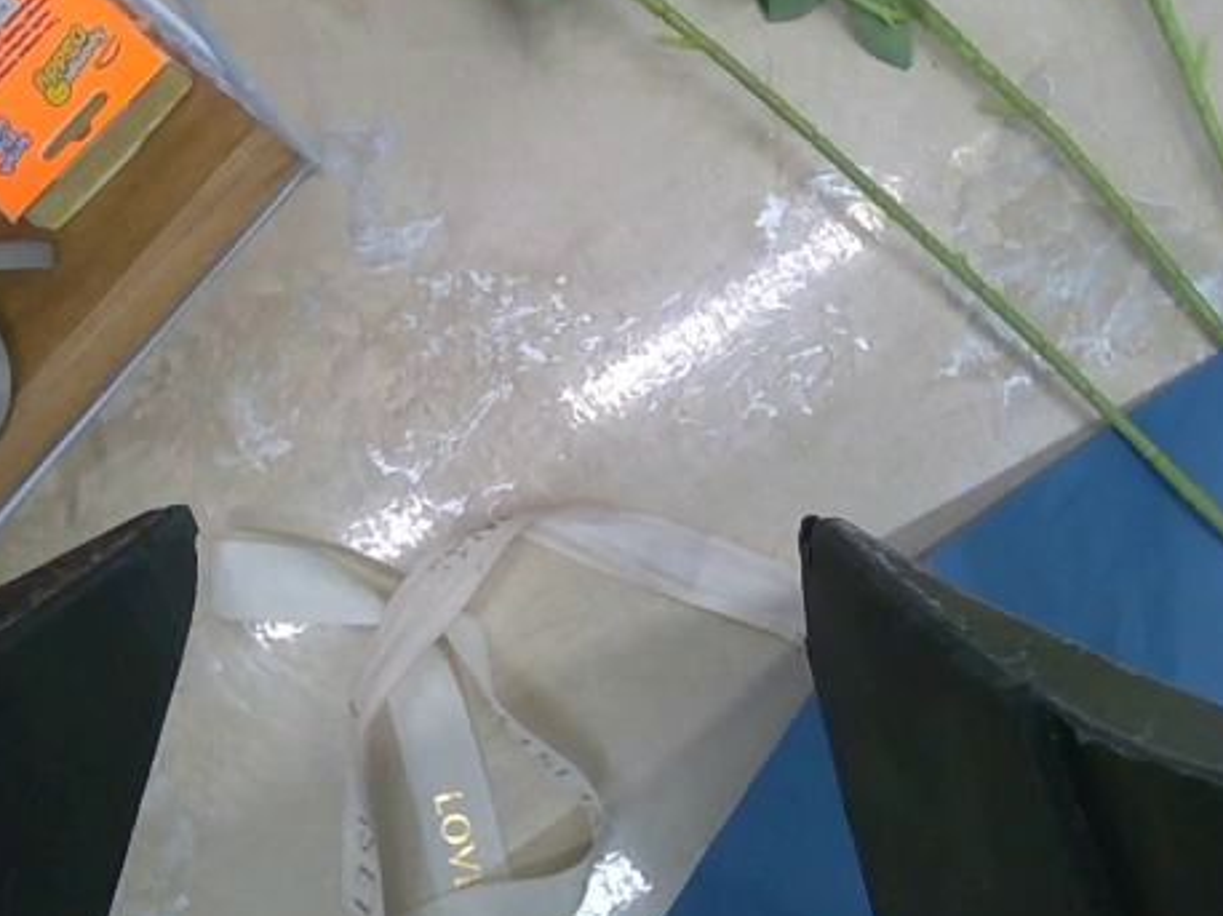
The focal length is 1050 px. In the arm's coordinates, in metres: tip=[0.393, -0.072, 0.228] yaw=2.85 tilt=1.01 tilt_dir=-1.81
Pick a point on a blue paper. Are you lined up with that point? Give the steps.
Blue paper: pixel (1096, 554)
Going straight down, the gripper lands at: (561, 536)
Offset right in the picture ≈ 0.178 m
Offset up in the picture ≈ -0.006 m
Picture right, in the arm's axes = (cos(yaw), sin(yaw)) = (cos(2.85), sin(2.85)) = (-0.958, 0.287)
Picture up, in the arm's axes = (-sin(yaw), cos(yaw)) = (-0.287, -0.958)
Move = offset right · picture right + offset up · picture up = 0.178 · (-0.958, 0.287) + (-0.006) · (-0.287, -0.958) = (-0.169, 0.057) m
Goal = tip + move = (0.393, -0.072) + (-0.169, 0.057) = (0.224, -0.015) m
Distance to move = √((-0.169)² + 0.057²) = 0.178 m
Lined up (within 0.02 m)? 0.178 ≥ 0.02, so no
